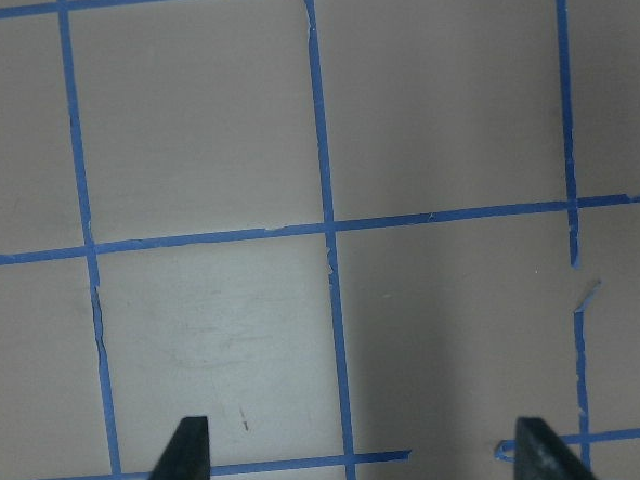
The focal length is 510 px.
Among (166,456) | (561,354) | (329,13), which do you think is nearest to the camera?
(166,456)

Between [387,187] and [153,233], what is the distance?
9.22 inches

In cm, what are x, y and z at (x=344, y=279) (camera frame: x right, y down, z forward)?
(2.5, 3.9, 50.4)

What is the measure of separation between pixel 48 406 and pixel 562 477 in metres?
0.54

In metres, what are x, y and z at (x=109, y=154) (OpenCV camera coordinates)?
(-0.204, -0.083, 0.494)

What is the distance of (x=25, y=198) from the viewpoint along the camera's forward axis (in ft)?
1.64

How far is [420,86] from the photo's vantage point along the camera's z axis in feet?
1.59

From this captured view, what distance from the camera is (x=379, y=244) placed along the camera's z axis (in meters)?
0.50

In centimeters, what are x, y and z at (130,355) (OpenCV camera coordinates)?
(-19.2, 11.7, 51.3)

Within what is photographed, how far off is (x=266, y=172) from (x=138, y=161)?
0.12 m

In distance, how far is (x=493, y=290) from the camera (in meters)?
0.51

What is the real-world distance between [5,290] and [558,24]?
0.60 m

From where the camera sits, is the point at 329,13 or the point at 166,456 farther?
the point at 329,13

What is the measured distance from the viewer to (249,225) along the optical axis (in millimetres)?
500

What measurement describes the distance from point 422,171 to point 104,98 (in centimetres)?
31.4

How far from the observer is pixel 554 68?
48.3 cm

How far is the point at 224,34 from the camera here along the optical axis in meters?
0.48

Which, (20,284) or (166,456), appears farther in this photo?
(20,284)

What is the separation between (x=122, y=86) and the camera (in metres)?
0.49

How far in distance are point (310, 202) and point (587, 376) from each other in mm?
334

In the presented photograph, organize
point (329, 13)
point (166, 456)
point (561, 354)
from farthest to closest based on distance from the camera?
1. point (561, 354)
2. point (329, 13)
3. point (166, 456)

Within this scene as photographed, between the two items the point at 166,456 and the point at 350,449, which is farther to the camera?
the point at 350,449

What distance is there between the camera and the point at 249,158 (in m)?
0.49
